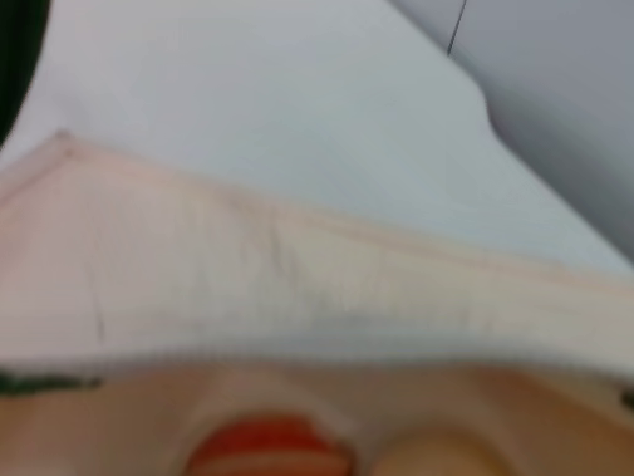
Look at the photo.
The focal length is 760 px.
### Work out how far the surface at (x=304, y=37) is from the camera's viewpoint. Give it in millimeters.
513

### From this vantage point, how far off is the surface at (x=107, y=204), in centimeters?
38.1

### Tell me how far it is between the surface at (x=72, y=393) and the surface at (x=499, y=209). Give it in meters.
0.244

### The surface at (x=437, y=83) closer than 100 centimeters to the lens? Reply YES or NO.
YES

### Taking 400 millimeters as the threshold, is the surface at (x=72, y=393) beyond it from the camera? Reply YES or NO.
NO

